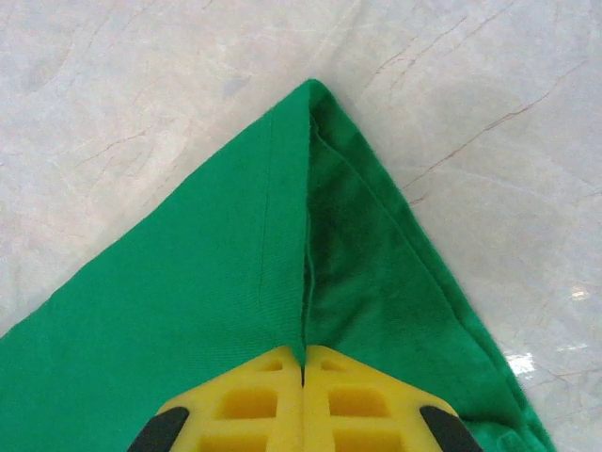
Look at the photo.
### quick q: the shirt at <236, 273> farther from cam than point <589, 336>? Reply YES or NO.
YES.

